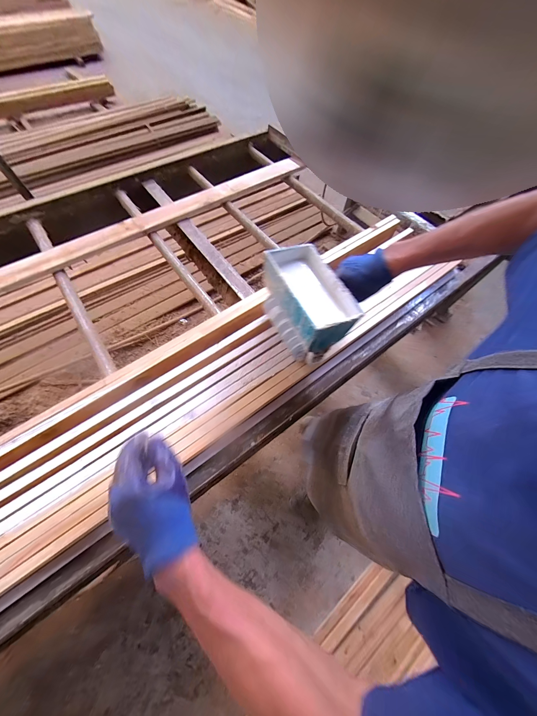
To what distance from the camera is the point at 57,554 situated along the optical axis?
1.222 feet

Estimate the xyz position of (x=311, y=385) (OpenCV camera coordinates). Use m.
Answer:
(0.096, 0.061, 0.541)

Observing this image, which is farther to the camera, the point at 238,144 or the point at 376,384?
the point at 376,384

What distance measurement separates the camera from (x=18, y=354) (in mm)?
1503

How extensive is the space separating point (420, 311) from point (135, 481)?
2.475 feet

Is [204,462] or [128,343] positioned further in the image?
[128,343]

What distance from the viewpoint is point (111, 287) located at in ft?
5.637

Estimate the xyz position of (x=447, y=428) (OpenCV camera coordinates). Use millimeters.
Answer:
(192, 76, 258)

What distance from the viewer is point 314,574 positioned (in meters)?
1.101

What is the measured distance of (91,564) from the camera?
39.9 cm

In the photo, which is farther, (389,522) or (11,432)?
(11,432)

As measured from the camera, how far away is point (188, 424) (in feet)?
1.495

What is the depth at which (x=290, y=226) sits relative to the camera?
224.7 cm

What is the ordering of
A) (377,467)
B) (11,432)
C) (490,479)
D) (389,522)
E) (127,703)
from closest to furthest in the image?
(490,479) → (389,522) → (377,467) → (11,432) → (127,703)

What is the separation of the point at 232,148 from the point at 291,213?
115.5cm

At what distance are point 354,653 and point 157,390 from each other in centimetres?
132.5

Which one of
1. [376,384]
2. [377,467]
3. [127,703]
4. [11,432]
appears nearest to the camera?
[377,467]

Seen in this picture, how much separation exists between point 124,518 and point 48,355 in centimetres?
171.0

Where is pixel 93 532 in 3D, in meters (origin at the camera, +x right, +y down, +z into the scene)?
(-0.285, 0.285, 0.392)

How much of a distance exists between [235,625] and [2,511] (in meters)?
0.426

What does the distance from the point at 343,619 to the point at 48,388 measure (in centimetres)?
193.5

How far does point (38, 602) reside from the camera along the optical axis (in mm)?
379

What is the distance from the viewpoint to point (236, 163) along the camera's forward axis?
1159 millimetres
